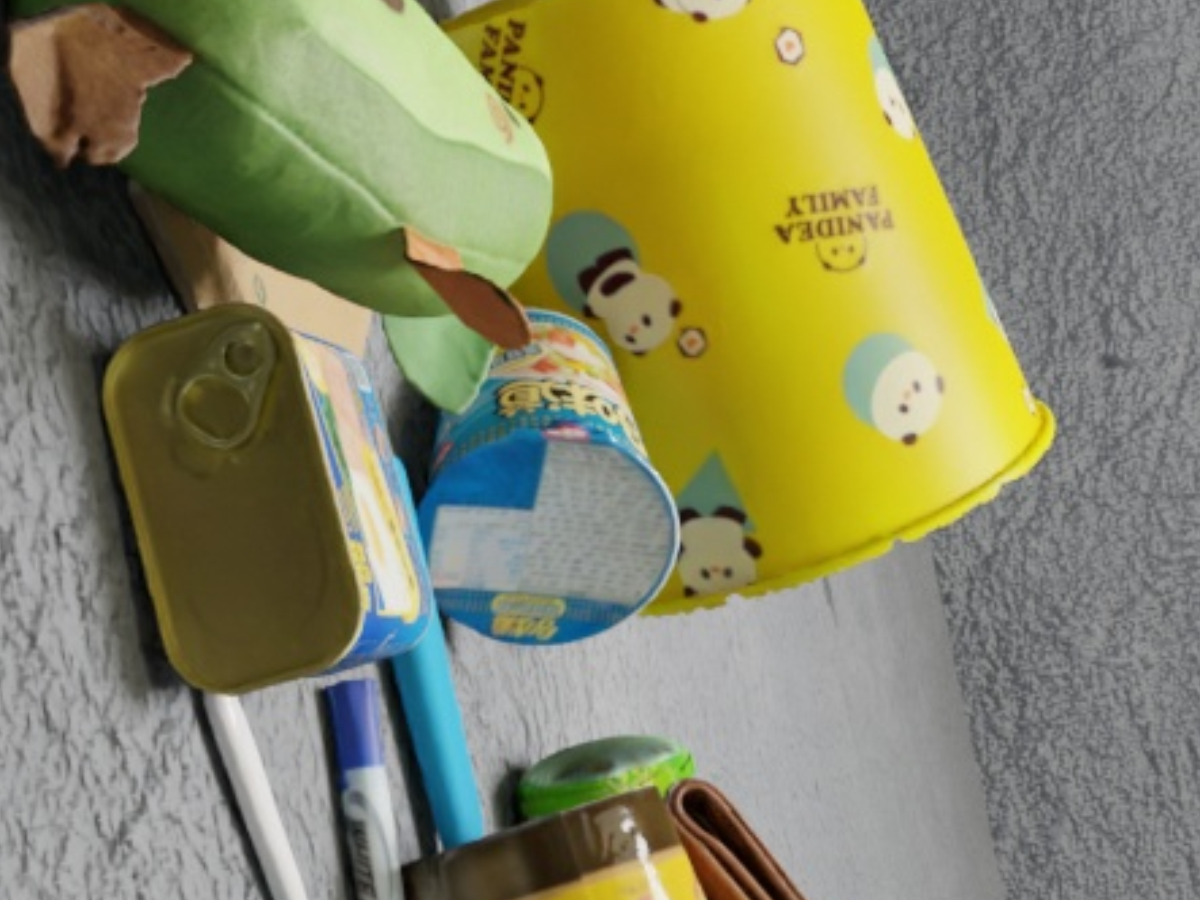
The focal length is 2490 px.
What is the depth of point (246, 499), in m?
0.67
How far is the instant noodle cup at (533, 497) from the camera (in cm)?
94.9
